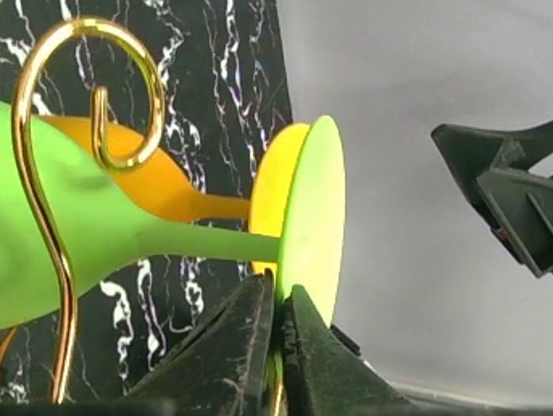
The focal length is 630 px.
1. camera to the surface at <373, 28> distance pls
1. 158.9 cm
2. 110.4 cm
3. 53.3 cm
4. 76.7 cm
4. 76.7 cm
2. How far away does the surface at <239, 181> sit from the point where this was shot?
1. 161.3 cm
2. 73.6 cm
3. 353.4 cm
2. 73.6 cm
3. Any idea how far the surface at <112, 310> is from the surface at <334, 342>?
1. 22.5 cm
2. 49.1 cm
2. 49.1 cm
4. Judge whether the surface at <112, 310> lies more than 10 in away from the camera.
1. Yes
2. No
1. Yes
